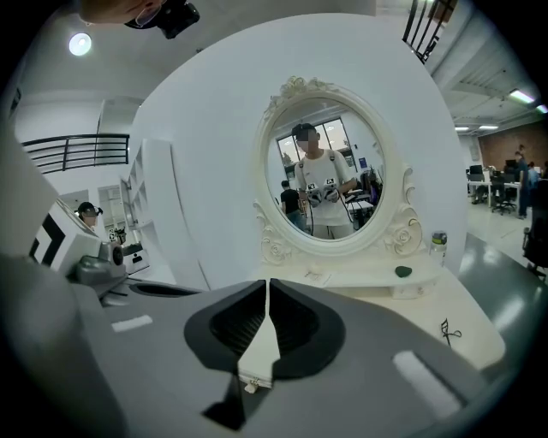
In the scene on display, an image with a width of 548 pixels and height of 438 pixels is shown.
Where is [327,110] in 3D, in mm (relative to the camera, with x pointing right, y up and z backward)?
(211, 390, -376)

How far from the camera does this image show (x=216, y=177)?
2.245ft

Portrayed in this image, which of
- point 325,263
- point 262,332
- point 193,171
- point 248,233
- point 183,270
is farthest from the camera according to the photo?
point 183,270

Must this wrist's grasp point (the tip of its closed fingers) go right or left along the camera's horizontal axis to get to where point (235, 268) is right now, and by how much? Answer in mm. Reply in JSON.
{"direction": "left", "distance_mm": 217}

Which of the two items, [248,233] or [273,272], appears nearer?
[273,272]

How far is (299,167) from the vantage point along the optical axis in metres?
0.492

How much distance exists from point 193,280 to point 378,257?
1219 mm

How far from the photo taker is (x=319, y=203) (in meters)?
0.492

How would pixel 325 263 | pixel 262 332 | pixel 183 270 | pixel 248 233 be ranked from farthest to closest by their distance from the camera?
pixel 183 270, pixel 248 233, pixel 325 263, pixel 262 332

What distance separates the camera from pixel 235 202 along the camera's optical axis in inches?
25.72

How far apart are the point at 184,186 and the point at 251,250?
0.708 metres

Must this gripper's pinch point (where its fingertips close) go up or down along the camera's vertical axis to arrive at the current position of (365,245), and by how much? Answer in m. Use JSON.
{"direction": "down", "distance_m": 0.049}

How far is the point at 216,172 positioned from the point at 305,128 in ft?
1.673

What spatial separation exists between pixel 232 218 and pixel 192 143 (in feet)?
1.990

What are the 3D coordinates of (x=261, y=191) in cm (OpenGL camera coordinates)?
(-3.7, 10.6, -54.0)

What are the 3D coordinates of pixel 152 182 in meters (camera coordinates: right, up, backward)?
(-0.882, 0.253, -0.757)

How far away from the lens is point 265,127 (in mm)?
458

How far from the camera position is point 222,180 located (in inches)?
26.36

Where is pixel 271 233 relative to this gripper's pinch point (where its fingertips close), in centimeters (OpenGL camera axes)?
(1.4, -2.0, -45.2)

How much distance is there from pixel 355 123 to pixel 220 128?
0.644 metres

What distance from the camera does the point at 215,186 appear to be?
70.3 centimetres

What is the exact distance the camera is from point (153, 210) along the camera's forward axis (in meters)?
0.752

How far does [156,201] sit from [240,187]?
71.4cm

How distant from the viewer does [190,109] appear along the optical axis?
2.264 ft

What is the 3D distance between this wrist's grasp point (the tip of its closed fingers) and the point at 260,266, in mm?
570

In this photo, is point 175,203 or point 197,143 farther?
point 175,203

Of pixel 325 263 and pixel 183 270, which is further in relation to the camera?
pixel 183 270
